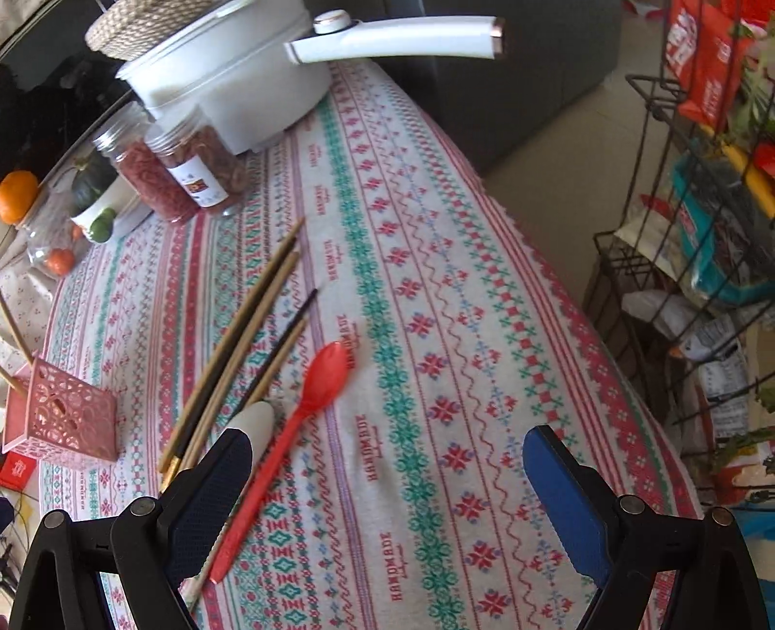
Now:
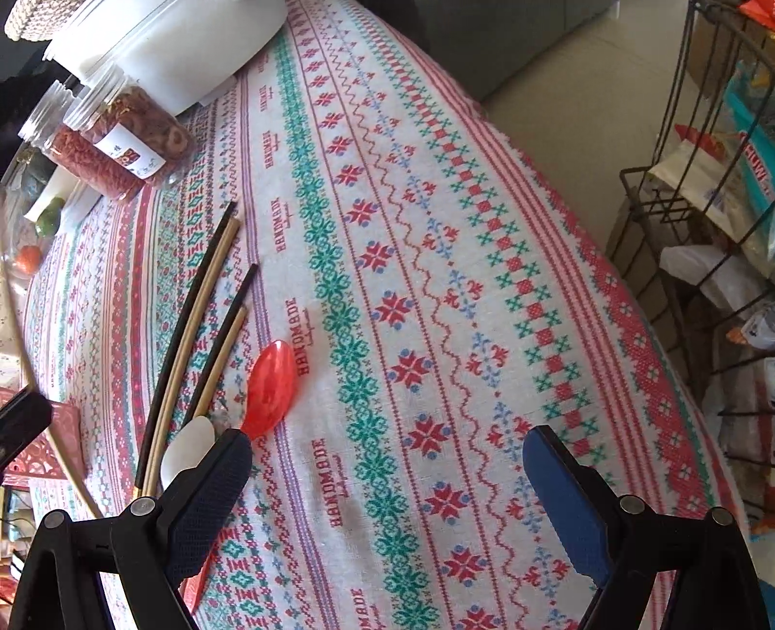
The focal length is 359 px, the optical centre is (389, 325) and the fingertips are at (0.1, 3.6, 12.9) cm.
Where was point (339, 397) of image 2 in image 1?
[378, 384]
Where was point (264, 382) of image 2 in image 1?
[318, 374]
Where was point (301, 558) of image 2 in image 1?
[338, 512]
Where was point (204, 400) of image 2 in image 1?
[260, 389]
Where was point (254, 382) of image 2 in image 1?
[309, 374]
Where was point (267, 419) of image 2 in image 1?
[319, 401]
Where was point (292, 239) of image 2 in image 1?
[343, 272]
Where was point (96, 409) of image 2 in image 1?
[138, 398]
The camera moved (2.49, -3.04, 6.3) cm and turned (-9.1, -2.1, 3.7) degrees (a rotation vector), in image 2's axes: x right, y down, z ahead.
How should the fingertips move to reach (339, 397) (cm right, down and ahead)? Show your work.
Match in image 1: (378, 384)
Lens distortion: small
Corrected for the turn = (378, 384) rotated by (9.1, 2.1, -3.7) degrees = (393, 327)
Shift in y = 327 - 397 = -70 px
Pixels from centre = 327 - 325 = 2 px
Depth = (focal length × move down - pixels from centre × move ahead) / shift = (359 × (-3.04) - 2 × 6.3) / (-70) = (-1091.36 - 12.6) / (-70) = -1103.96 / (-70) = 15.8 cm
Right of the camera = (x - centre x) × depth / focal length = (339 - 389) × 15.8 / 359 = -2.2 cm
Down from the camera = (y - centre y) × depth / focal length = (397 - 325) × 15.8 / 359 = 3.2 cm
From the fingertips = (right, down, depth) - fingertips = (-2.2, 3.2, 15.8) - (0.1, 3.6, 12.9) = (-2.3, -0.4, 2.9) cm
Between the fingers? no
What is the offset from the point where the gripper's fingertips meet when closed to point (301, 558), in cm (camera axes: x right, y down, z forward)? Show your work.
Match in image 1: (338, 512)
Lens distortion: too large to triangulate
Depth by eye ≈ 13.8 cm
Right of the camera ≈ -4.1 cm
Down from the camera ≈ 10.9 cm
From the fingertips = (right, down, depth) - fingertips = (-4.1, 10.9, 13.8) - (0.1, 3.6, 12.9) = (-4.2, 7.3, 0.9) cm
Between the fingers? no
